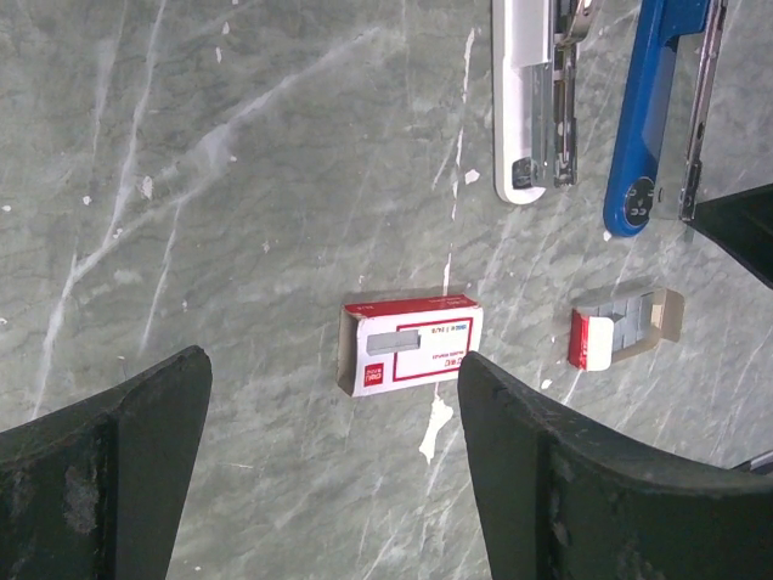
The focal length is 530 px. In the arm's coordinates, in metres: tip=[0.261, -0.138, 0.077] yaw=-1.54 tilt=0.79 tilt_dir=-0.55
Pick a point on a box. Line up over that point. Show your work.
Box: at (406, 343)
Where the gripper would land: (251, 298)
Offset right in the image ≈ 0.065 m
Offset up in the image ≈ -0.026 m
Image right, in the arm's axes = (cos(yaw), sin(yaw)) = (cos(-1.54), sin(-1.54)) = (0.031, -1.000)
Image up, in the arm's axes = (-sin(yaw), cos(yaw)) = (1.000, 0.031)
Move = offset right × image right + offset up × image up = 0.065 × (0.031, -1.000) + (-0.026) × (1.000, 0.031) = (-0.024, -0.066) m
New position = tip + move = (0.261, -0.138) + (-0.024, -0.066) = (0.237, -0.204) m
Distance to move = √((-0.024)² + (-0.066)²) = 0.070 m
Already lined up (within 0.02 m)? 0.070 ≥ 0.02, so no
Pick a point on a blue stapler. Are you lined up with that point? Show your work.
Blue stapler: at (697, 24)
Where the gripper would land: (251, 298)
Offset right in the image ≈ 0.223 m
Offset up in the image ≈ 0.121 m
Image right, in the arm's axes = (cos(yaw), sin(yaw)) = (cos(-1.54), sin(-1.54)) = (0.031, -1.000)
Image up, in the arm's axes = (-sin(yaw), cos(yaw)) = (1.000, 0.031)
Move = offset right × image right + offset up × image up = 0.223 × (0.031, -1.000) + 0.121 × (1.000, 0.031) = (0.128, -0.219) m
New position = tip + move = (0.261, -0.138) + (0.128, -0.219) = (0.389, -0.357) m
Distance to move = √(0.128² + (-0.219)²) = 0.254 m
Lined up (within 0.02 m)? 0.254 ≥ 0.02, so no
